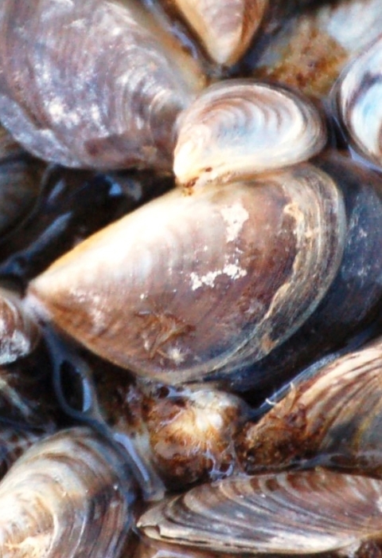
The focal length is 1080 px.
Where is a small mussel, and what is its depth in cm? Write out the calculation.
Pixel: (201, 276)
Opposite edges: (56, 324), (342, 225)
Size in the image = √((342 - 56)² + (324 - 225)²) = 303 px
Real size ≈ 2.6 cm
Distance from the camera = focal length · real size / size in the image = 1080 · 2.6 / 303 = 9.3 cm
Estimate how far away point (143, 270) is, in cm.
9.2
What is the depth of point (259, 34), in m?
0.103
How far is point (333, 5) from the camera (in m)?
0.102
